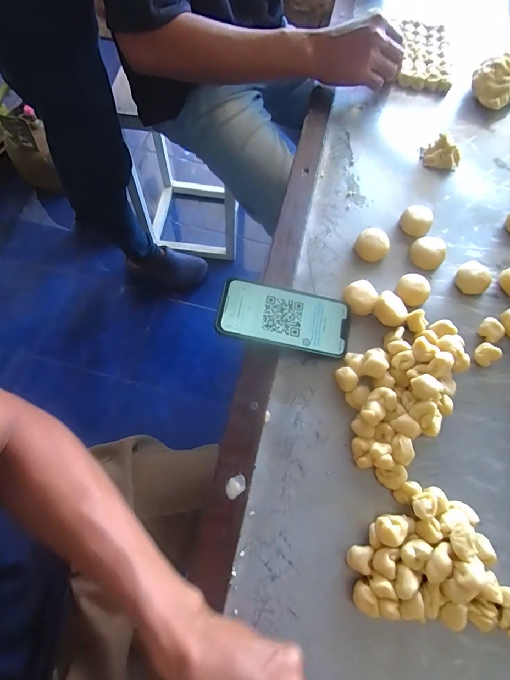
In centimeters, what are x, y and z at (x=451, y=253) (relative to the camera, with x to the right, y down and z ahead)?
(25.0, -11.0, 48.0)

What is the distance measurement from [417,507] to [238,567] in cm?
17.1

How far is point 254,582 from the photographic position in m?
0.333

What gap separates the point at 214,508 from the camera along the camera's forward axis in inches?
13.76

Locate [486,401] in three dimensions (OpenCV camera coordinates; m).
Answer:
(0.251, 0.067, 0.409)

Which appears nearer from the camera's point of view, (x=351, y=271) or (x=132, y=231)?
(x=351, y=271)

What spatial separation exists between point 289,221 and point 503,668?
19.21 inches

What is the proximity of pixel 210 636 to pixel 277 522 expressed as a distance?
110mm

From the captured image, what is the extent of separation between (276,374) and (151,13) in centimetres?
48.2

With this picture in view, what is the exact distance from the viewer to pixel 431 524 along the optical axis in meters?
0.339

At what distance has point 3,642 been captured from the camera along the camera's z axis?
0.336m

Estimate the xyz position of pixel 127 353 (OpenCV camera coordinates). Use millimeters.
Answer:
(-388, 41, 1150)

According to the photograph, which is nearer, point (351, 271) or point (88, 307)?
point (351, 271)

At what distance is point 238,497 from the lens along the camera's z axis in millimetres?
351

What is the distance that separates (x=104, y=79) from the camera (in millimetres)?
657

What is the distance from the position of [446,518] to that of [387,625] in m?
0.106

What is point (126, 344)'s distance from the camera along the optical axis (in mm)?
1161

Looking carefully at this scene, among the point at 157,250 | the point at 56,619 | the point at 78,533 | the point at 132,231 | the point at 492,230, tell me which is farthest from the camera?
the point at 157,250

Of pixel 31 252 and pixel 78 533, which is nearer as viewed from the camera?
pixel 78 533

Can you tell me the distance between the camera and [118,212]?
2.997ft

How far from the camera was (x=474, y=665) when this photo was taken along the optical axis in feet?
1.054

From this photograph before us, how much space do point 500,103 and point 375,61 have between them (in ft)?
0.697

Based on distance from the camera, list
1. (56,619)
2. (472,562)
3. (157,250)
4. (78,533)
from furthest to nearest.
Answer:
(157,250) > (56,619) > (472,562) > (78,533)
